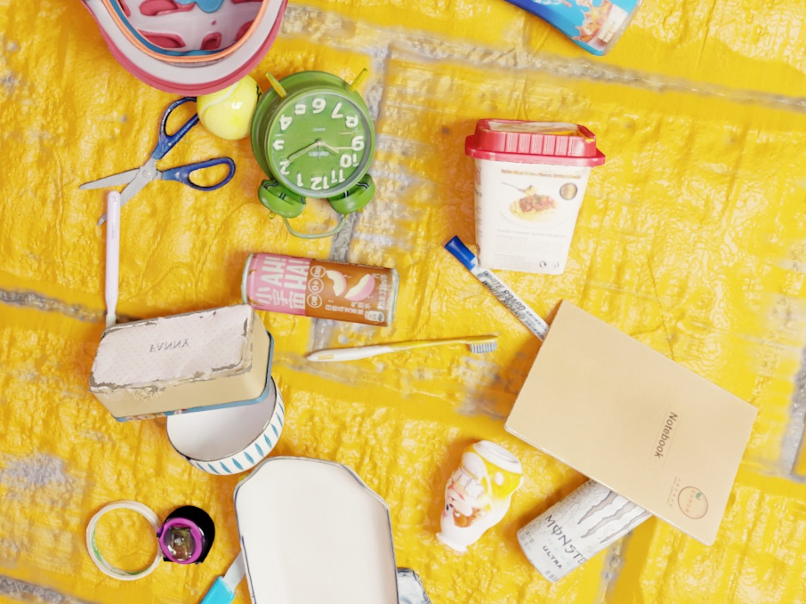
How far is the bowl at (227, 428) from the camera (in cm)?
80.6
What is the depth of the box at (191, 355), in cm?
79.3
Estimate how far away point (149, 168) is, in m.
0.82
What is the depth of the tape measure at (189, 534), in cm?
85.2
